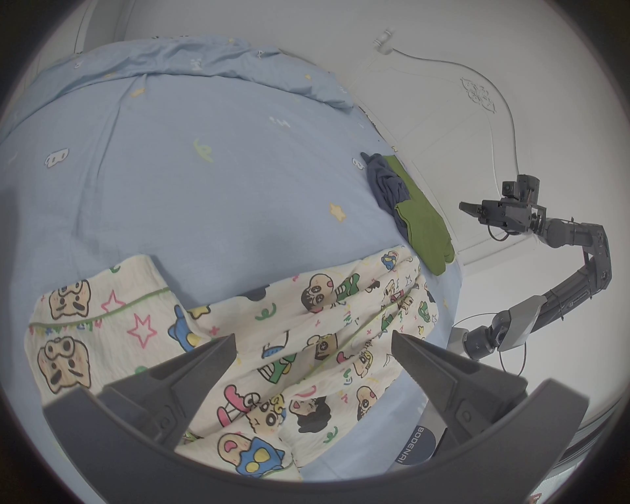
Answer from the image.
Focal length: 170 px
Question: Which lies at the greater depth: point (383, 128) or point (226, 340)?
Answer: point (383, 128)

Question: Determine whether point (345, 305) or point (274, 332) is closer to the camera.
Answer: point (274, 332)

Question: From where the camera is, is point (456, 161) the more distant one compared to point (408, 296)?
Answer: Yes

Question: Give the depth of point (333, 146) relative to the camera. Report lengths in millimetres. Number only.
Answer: 389

